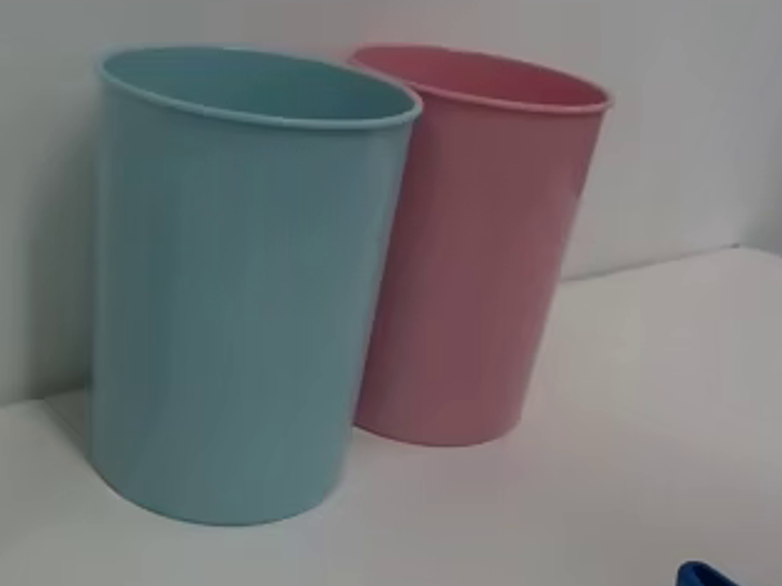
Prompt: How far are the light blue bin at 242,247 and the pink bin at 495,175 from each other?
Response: 6.6 inches

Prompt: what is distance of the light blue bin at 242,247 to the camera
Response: 17.6 inches

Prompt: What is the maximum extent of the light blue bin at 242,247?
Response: 10.4 inches

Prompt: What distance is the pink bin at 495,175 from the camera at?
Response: 21.2 inches

